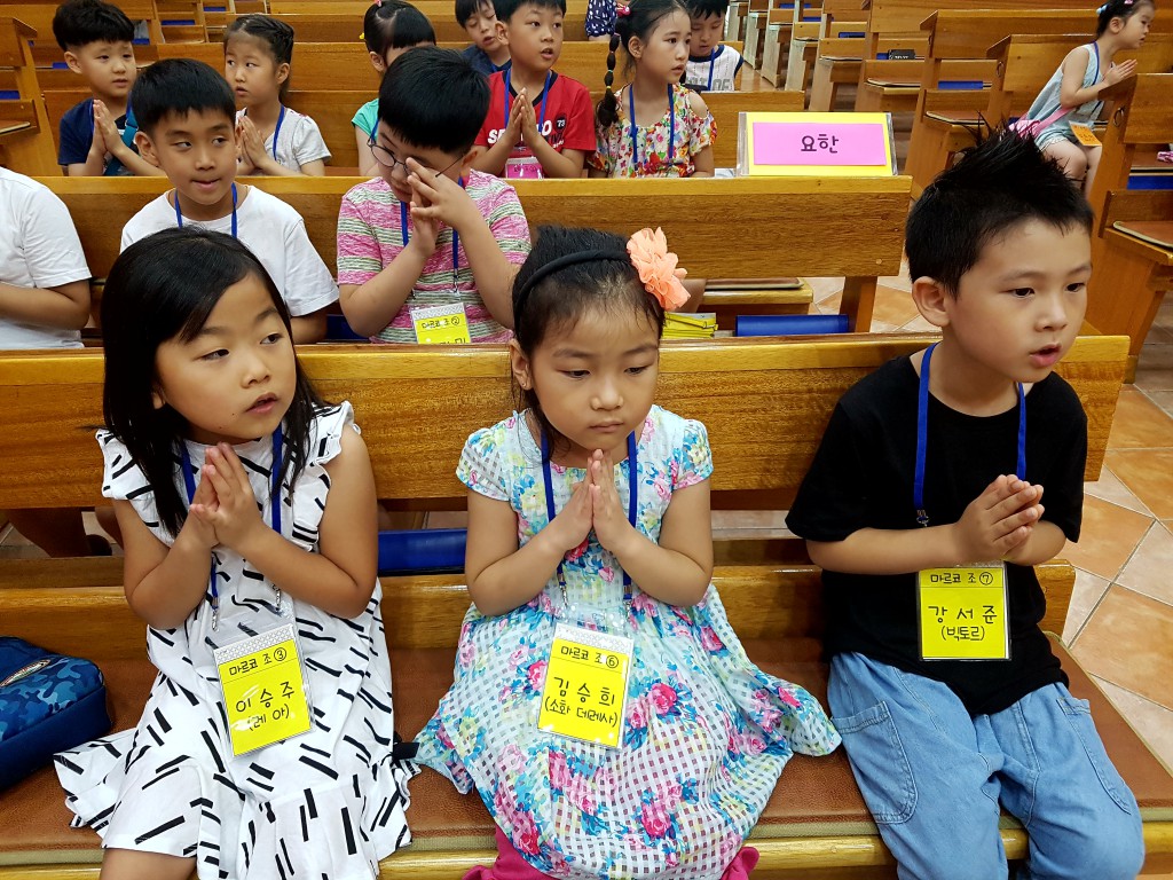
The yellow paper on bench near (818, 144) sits 6.0ft from the camera.
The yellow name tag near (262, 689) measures 0.3ft across.
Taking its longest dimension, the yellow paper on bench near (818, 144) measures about 0.8ft.
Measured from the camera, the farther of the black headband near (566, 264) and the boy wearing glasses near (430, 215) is the boy wearing glasses.
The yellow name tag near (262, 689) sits 4.0ft from the camera.
